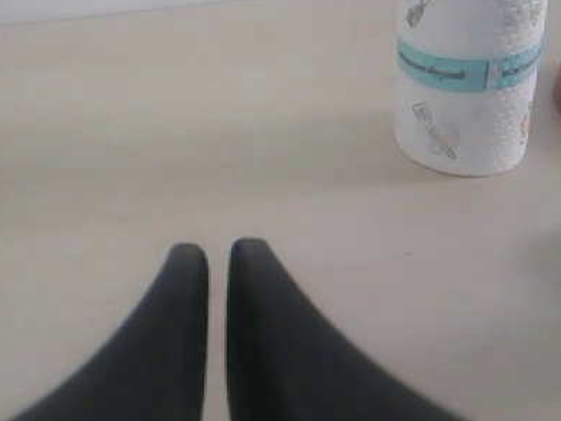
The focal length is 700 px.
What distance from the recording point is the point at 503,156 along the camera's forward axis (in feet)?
1.394

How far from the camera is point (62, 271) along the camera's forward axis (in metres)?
0.371

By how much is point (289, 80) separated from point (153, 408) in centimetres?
47.6

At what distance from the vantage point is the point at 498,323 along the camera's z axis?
13.49 inches

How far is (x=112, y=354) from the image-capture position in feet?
0.265

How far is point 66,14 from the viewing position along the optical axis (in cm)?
62.7

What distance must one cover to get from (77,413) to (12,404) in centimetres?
27.0

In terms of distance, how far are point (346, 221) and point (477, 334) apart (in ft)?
0.311

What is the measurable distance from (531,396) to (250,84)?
300 millimetres

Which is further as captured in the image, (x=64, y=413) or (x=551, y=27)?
(x=551, y=27)

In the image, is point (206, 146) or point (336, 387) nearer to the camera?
point (336, 387)

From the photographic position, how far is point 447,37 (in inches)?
15.04

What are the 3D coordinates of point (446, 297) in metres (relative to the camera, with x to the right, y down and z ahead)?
(0.079, 0.041, 0.356)

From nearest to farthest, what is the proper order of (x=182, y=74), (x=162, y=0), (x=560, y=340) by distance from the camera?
(x=560, y=340) → (x=182, y=74) → (x=162, y=0)

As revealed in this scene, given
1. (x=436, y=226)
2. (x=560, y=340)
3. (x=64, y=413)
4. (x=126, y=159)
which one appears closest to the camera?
(x=64, y=413)

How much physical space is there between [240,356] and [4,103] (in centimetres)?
47.2

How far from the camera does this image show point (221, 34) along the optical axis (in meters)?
0.596

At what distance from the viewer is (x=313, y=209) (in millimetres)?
409

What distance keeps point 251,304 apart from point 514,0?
321 millimetres

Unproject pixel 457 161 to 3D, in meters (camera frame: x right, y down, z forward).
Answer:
(0.104, -0.029, 0.426)

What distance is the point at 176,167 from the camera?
1.453 ft

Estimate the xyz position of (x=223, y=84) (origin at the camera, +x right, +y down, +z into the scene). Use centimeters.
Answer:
(-4.3, -9.6, 52.8)

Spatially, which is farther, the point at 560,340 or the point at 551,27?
the point at 551,27
